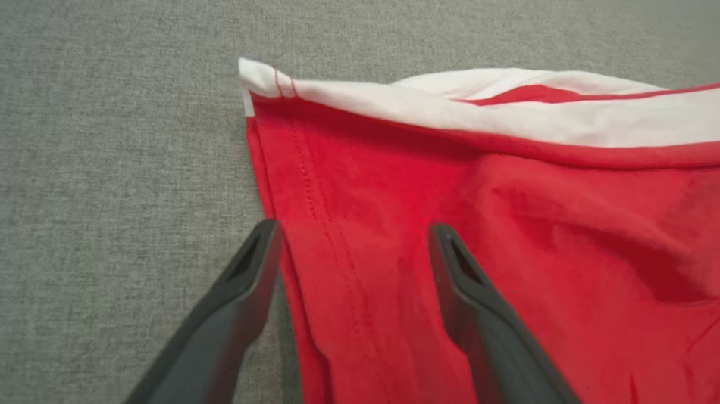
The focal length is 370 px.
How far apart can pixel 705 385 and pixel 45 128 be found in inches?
10.05

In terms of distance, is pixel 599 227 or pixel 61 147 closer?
pixel 61 147

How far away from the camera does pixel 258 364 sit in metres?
0.105

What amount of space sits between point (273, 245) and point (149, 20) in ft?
0.396

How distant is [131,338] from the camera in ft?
0.323

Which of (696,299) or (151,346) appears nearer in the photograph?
(151,346)

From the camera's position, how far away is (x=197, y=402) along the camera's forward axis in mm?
60

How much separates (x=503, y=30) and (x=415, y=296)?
0.535 ft

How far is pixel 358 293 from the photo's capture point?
0.117 meters

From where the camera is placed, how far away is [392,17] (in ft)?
0.615

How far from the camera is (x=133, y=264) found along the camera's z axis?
0.349ft

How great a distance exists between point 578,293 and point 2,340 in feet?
0.591

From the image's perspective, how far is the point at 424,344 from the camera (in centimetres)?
11.5

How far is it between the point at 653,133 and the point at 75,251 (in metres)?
0.229

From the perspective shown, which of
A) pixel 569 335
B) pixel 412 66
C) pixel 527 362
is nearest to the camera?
pixel 527 362

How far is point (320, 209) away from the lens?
127mm

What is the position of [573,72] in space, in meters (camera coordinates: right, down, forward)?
(0.105, -0.064, 0.185)

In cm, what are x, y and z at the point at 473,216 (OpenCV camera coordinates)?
(4.0, 0.5, 13.2)

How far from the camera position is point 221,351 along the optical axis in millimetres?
68

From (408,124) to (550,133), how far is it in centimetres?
6.2

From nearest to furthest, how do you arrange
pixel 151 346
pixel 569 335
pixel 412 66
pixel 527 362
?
pixel 527 362 → pixel 151 346 → pixel 569 335 → pixel 412 66

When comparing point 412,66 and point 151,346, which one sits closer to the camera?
point 151,346

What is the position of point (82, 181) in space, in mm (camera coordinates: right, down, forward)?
(-88, -7, 113)
